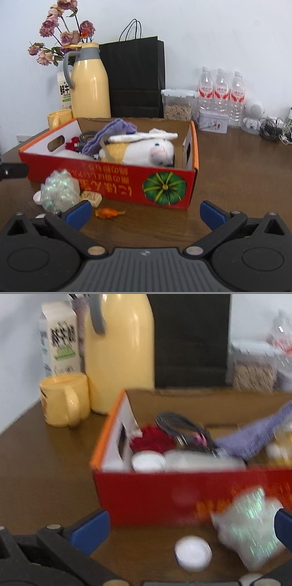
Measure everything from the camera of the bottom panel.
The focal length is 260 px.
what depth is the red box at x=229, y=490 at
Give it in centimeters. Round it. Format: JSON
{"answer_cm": 21}
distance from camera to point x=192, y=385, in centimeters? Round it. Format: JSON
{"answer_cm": 60}
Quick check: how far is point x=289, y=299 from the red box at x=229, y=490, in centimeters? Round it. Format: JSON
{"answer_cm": 64}
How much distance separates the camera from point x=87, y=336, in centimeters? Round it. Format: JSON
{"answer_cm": 45}
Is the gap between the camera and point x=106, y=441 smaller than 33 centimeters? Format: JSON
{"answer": true}
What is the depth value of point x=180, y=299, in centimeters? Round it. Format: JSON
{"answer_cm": 52}
